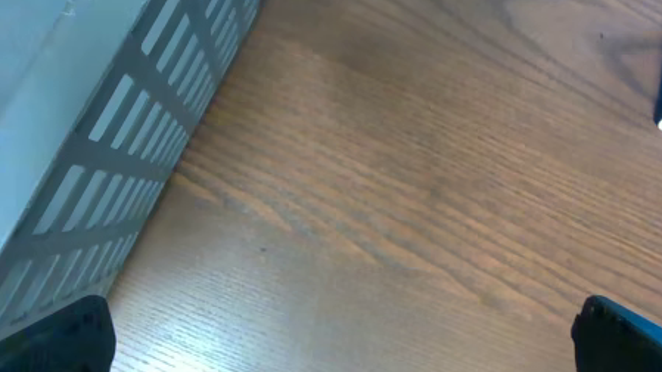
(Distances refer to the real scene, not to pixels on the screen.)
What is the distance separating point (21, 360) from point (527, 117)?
1.315 feet

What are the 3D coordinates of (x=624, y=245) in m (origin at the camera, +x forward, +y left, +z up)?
(0.401, -0.248, -0.050)

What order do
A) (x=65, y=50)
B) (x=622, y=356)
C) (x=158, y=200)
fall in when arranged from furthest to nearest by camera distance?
1. (x=158, y=200)
2. (x=65, y=50)
3. (x=622, y=356)

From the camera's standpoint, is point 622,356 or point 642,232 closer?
point 622,356

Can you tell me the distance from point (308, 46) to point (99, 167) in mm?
239

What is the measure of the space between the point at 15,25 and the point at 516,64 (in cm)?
41.3

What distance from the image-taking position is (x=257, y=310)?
0.376m

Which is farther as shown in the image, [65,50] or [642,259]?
[642,259]

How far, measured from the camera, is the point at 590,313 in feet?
0.293

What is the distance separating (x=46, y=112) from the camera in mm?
148

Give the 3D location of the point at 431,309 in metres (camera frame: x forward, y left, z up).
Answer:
(0.386, -0.080, -0.097)

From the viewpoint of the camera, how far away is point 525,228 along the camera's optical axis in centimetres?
39.6

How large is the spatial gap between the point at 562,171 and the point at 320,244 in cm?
21.3

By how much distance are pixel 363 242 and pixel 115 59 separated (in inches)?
10.40

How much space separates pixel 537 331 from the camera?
0.390 metres

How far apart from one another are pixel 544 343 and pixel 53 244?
36.1cm

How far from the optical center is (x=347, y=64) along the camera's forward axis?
0.395 metres

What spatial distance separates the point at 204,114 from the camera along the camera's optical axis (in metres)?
0.382

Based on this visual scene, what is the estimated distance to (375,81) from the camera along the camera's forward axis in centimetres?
39.6

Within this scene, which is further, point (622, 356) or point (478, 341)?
point (478, 341)

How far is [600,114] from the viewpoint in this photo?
0.408 meters

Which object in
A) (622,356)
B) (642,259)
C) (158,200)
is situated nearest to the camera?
(622,356)

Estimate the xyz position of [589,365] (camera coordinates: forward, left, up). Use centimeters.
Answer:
(9.0, -4.8, -3.3)
